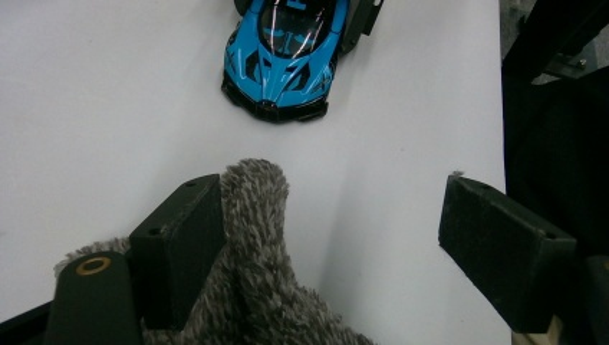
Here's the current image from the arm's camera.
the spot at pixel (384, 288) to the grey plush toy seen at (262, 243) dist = 92 millimetres
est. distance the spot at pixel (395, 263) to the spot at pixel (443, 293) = 28 millimetres
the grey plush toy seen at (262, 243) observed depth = 95 millimetres
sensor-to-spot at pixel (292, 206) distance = 173 millimetres
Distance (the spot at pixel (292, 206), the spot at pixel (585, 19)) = 509 millimetres
